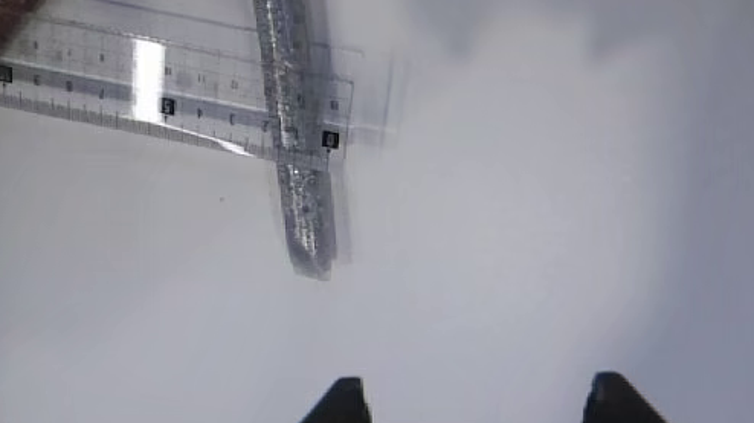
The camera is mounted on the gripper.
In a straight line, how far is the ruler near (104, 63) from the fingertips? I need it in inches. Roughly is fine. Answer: 7
